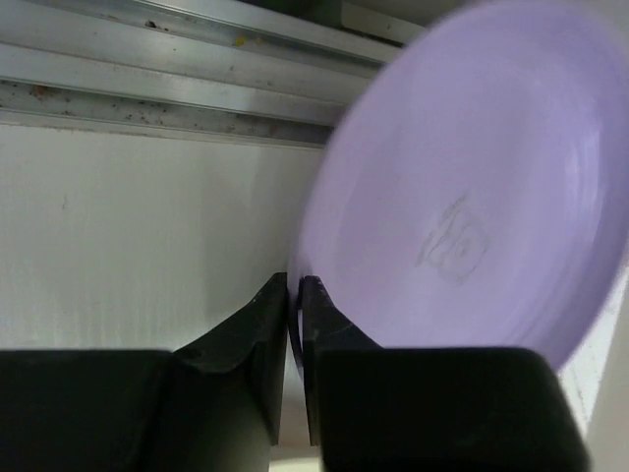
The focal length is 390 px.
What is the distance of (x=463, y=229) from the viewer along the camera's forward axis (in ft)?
0.589

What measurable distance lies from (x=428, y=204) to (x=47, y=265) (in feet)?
0.466

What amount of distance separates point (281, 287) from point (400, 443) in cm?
9.6

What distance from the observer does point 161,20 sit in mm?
121

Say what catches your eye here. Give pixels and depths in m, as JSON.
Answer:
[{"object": "purple plate", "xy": [472, 197], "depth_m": 0.176}, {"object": "rail", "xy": [147, 59], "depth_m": 0.122}]

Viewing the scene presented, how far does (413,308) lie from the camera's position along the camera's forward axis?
178 millimetres

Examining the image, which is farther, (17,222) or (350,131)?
(350,131)

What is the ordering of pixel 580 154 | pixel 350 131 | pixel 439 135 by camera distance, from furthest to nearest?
pixel 580 154
pixel 439 135
pixel 350 131

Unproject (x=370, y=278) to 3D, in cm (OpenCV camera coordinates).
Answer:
(2.2, 1.6, 16.2)

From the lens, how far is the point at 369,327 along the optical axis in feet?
0.553

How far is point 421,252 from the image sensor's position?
17.1 centimetres

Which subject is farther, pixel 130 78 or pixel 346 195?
pixel 346 195

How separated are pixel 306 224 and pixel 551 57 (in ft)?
0.423

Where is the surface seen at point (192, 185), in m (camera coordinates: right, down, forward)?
(-0.043, -0.019, 0.133)

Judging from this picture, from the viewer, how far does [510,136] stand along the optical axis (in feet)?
0.571

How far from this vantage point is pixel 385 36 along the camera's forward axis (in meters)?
0.167

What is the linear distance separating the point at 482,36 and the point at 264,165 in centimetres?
9.7

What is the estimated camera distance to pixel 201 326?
0.145 metres
